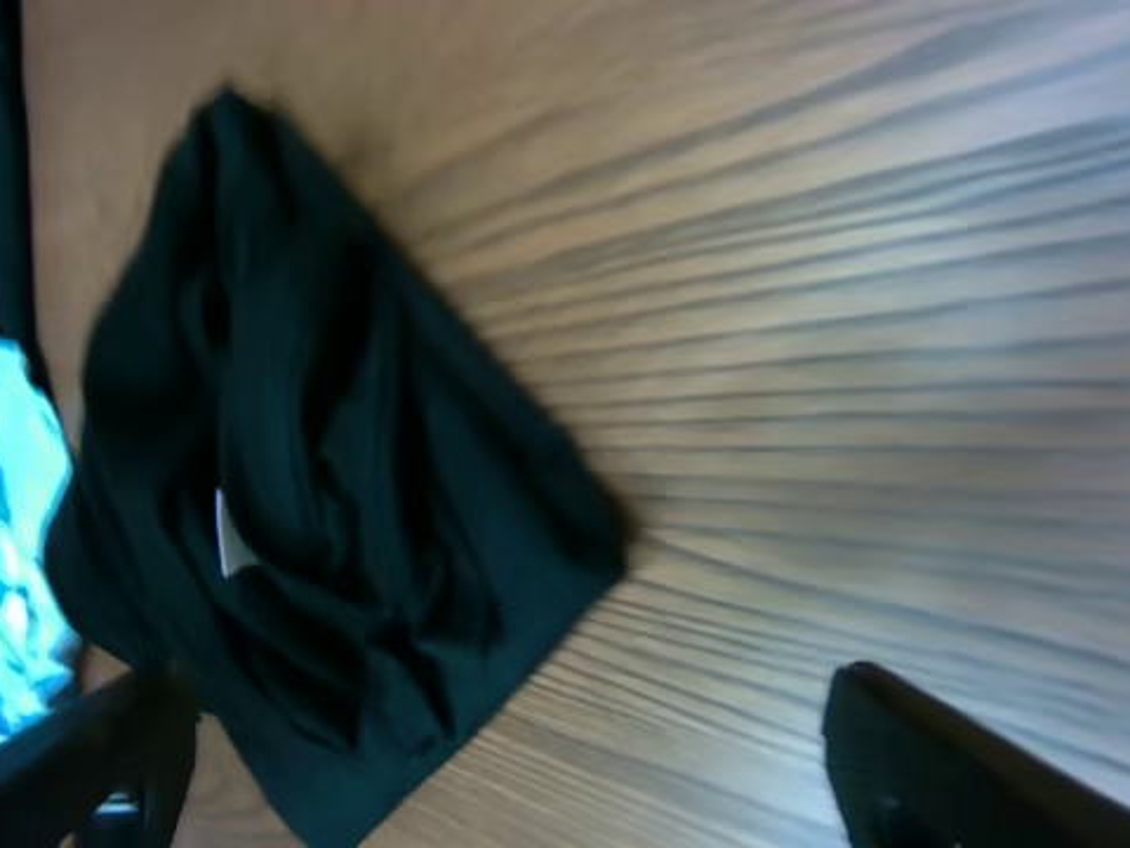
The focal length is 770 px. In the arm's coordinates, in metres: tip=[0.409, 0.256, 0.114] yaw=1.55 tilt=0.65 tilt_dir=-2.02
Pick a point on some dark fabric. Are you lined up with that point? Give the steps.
Dark fabric: at (293, 385)
Where the gripper would land, going straight down: (784, 488)
Offset right in the image ≈ -0.127 m
Offset up in the image ≈ 0.022 m
Image right, in the arm's axes = (cos(yaw), sin(yaw)) = (cos(1.55), sin(1.55)) = (0.021, 1.000)
Image up, in the arm's axes = (-sin(yaw), cos(yaw)) = (-1.000, 0.021)
Move = offset right * image right + offset up * image up = -0.127 * (0.021, 1.000) + 0.022 * (-1.000, 0.021) = (-0.025, -0.127) m
Target = tip + move = (0.409, 0.256) + (-0.025, -0.127) = (0.384, 0.129) m
Length of the move = sqrt((-0.025)^2 + (-0.127)^2) = 0.129 m
Lined up (within 0.02 m)? 0.129 >= 0.02, so no
